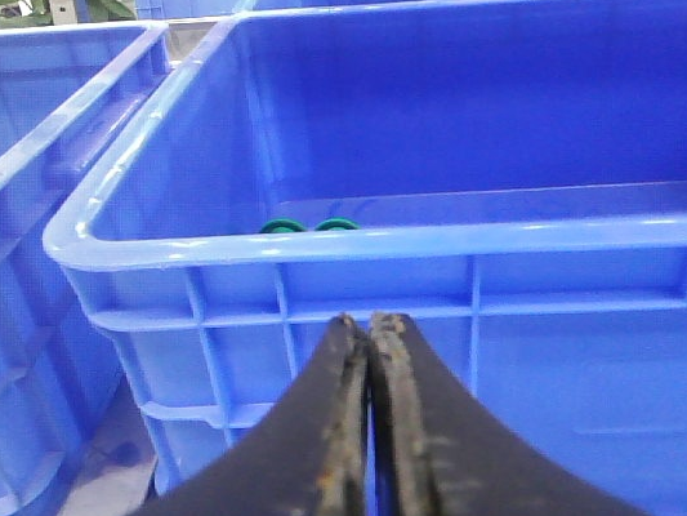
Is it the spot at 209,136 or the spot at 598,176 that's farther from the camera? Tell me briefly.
The spot at 598,176.
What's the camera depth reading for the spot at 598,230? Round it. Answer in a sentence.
I'd say 0.20 m.
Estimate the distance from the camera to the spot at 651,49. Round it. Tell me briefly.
About 0.45 m.
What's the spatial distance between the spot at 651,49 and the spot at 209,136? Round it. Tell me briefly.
Somewhere around 0.32 m.
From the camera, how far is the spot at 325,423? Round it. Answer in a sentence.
That's 0.08 m.
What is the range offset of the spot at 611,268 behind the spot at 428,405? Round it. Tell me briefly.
Around 0.13 m deeper.
